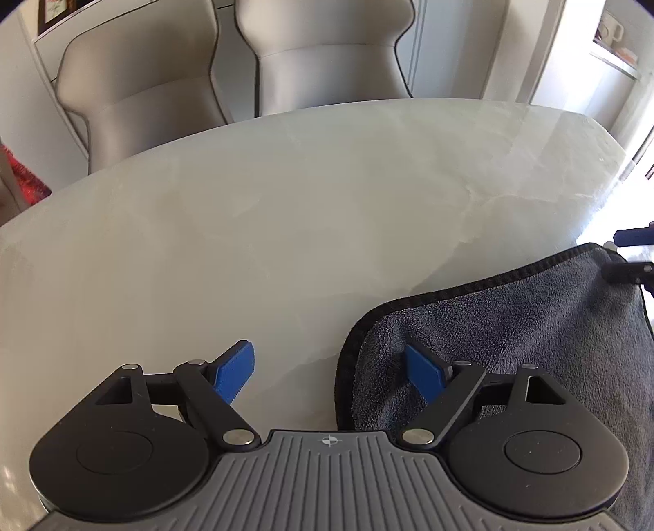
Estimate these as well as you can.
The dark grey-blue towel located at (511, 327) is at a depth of 16 cm.
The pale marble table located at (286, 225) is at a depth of 20 cm.
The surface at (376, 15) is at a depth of 55 cm.
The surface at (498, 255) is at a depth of 18 cm.
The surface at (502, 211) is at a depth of 20 cm.
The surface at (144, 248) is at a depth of 19 cm.
